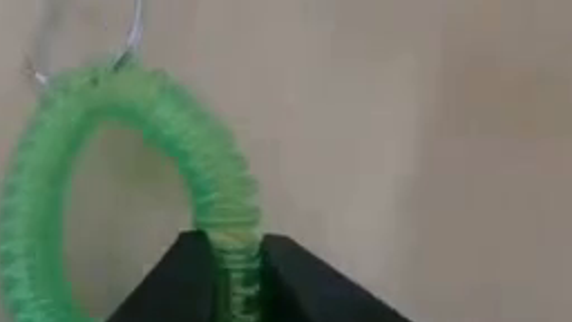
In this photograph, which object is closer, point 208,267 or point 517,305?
point 208,267

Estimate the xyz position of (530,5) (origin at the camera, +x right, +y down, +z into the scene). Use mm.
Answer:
(48, -31, 153)

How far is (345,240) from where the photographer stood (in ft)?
0.423

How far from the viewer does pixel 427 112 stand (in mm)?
140

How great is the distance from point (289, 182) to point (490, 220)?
0.121 ft

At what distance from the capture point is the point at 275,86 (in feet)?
0.442

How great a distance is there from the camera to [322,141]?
0.438ft

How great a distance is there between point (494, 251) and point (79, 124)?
0.076 meters

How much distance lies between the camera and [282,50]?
0.450 ft

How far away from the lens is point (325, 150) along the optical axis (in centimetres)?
13.3

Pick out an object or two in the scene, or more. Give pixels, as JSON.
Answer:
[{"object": "metal ring", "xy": [86, 19]}]

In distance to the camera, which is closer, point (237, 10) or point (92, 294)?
point (92, 294)

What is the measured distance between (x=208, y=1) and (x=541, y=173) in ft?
0.227

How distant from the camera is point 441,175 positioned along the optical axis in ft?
0.449

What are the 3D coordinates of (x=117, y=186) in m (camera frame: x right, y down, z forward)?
(-0.029, 0.004, 0.122)

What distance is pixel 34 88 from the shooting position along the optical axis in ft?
0.406

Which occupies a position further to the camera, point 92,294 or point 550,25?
point 550,25

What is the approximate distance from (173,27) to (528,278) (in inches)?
3.04
